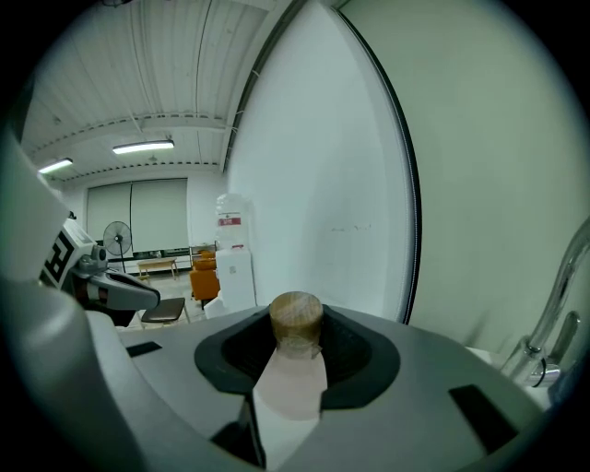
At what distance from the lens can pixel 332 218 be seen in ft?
1.180

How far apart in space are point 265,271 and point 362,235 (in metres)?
0.707

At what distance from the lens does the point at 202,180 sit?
3370 mm

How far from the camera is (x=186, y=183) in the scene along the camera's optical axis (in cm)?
314.4

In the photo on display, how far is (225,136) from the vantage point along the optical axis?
2101 mm

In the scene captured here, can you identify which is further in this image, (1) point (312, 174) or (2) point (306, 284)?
(2) point (306, 284)

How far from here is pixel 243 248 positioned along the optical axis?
115.9 cm

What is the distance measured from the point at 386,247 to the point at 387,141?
22.6 centimetres

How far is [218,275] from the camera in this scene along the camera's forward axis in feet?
3.423

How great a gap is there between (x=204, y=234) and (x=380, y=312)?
4.262 meters

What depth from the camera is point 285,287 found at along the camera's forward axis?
2.059 feet

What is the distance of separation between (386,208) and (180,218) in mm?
4423

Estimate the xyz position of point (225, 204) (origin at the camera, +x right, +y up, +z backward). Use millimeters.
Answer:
(-602, 272, -1077)

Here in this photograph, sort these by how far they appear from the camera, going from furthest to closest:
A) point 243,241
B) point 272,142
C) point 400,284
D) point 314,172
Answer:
point 243,241
point 272,142
point 314,172
point 400,284

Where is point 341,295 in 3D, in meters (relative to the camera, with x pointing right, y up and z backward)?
(0.116, -0.154, -0.338)

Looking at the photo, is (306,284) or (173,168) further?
(173,168)

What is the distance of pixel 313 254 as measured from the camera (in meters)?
0.434
